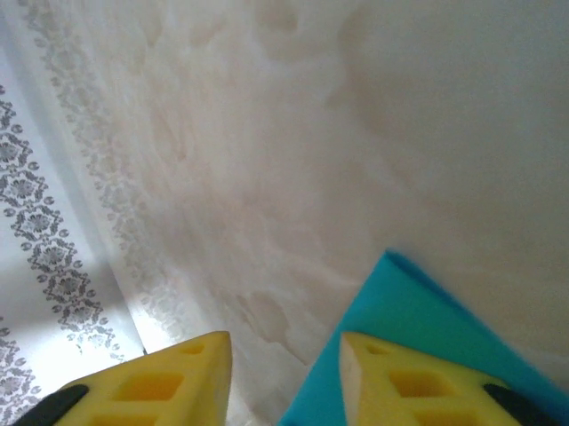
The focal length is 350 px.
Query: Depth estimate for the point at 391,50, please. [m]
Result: about 0.058 metres
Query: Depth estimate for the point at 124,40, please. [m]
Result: about 0.153 metres
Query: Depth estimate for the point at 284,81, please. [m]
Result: about 0.082 metres
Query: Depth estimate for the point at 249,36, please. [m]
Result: about 0.086 metres
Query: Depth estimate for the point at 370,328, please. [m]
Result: about 0.085 metres
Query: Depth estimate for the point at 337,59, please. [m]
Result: about 0.068 metres
